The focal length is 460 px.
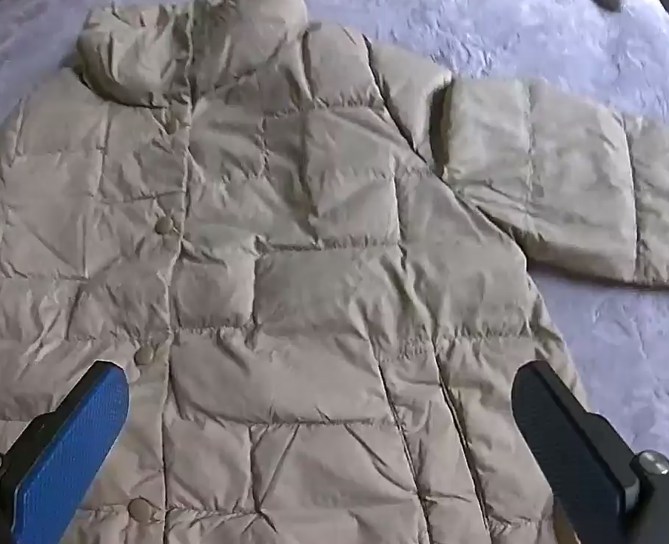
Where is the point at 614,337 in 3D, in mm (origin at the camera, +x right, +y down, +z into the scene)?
(202, 51, 282)

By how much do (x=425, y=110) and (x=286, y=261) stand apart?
15.8 cm

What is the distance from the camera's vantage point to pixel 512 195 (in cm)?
30.7

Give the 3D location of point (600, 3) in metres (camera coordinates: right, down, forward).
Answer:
(0.305, -0.292, 0.379)

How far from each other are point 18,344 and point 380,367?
24.2 centimetres

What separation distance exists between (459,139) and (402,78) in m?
0.066

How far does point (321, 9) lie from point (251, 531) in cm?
41.3

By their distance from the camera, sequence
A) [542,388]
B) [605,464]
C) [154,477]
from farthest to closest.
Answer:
1. [154,477]
2. [542,388]
3. [605,464]

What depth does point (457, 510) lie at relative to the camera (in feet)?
0.771

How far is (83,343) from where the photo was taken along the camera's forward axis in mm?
259

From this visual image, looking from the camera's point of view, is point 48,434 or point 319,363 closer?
point 48,434

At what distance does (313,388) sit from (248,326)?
0.058 m

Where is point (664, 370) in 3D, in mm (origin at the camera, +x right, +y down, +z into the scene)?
(244, 78, 266)

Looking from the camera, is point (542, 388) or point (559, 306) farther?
point (559, 306)

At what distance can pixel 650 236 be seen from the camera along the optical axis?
0.929ft

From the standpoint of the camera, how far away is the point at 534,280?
295mm

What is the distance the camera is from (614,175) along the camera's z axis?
0.300 m

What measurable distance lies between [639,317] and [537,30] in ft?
0.963

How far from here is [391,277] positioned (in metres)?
0.298

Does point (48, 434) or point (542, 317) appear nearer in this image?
point (48, 434)

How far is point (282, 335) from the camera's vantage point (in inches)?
11.31

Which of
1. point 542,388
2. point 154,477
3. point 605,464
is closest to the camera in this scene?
point 605,464

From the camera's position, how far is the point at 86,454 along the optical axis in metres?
0.087
